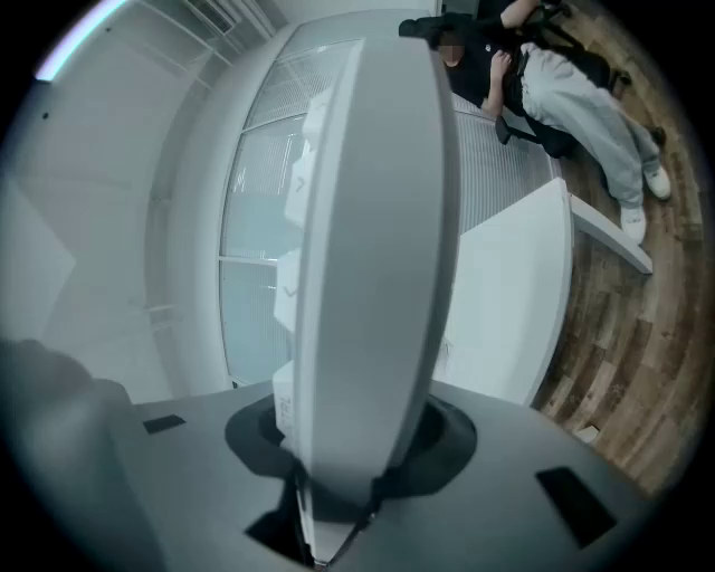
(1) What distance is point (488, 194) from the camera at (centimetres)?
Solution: Somewhere near 86.2 cm.
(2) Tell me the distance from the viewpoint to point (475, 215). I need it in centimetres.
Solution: Its depth is about 90.0 cm.
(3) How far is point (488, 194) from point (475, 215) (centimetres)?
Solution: That's roughly 18.4 cm.
